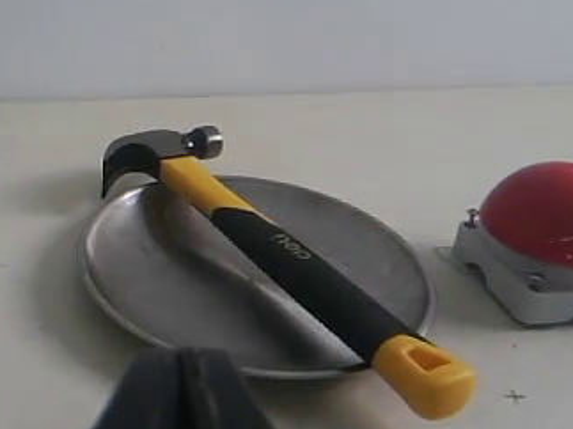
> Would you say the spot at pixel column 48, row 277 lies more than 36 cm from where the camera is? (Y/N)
Y
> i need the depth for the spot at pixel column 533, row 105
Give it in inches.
Around 32.6 in
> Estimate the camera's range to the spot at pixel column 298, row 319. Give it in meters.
Around 0.485 m
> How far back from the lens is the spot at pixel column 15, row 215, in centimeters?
Around 53.5 cm
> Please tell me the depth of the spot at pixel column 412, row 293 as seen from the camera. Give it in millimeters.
Around 511 mm
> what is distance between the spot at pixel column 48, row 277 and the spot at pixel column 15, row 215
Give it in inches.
Around 2.8 in
